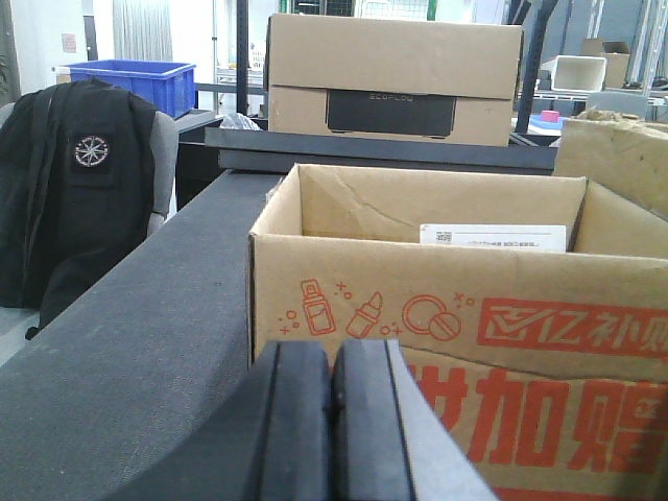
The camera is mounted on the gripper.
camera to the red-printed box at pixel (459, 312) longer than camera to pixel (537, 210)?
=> no
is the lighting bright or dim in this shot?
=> bright and fairly even
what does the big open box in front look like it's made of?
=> it looks like it's made of cardboard.
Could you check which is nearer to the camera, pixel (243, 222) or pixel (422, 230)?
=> Closer: pixel (422, 230)
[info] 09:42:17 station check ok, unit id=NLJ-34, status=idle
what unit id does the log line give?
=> the log line gives the unit id as NLJ-34.
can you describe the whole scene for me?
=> an open cardboard box with red printing sits on a dark surface, with dark gripper parts poking in at the bottom. a black backpack is on the left, and there are more boxes and a blue bin in the background. it looks like a busy indoor workspace.
